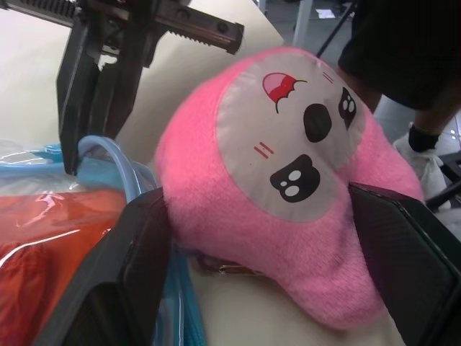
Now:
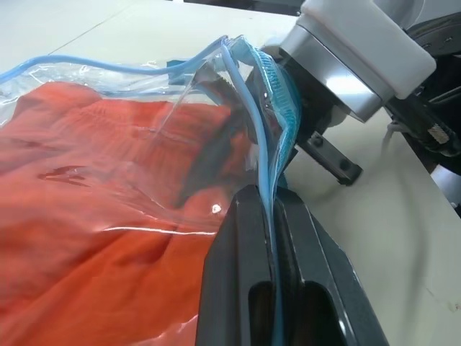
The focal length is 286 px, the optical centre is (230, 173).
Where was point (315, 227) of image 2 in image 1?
on the gripper
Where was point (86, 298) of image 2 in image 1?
out of view
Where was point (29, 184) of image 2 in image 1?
out of view
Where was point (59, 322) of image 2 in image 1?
out of view
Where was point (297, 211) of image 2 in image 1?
on the gripper
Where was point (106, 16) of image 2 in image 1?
out of view
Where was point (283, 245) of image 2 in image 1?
on the gripper
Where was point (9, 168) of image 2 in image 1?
out of view
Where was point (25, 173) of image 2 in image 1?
out of view
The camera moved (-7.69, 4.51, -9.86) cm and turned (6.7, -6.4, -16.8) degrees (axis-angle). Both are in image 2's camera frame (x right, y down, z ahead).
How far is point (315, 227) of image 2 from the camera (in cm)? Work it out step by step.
Match in image 1: it moves with the camera, so can't triangulate
Estimated depth ≈ 7.0 cm
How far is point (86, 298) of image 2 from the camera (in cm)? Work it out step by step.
Match in image 1: out of view, so can't triangulate
Estimated depth ≈ 12.0 cm
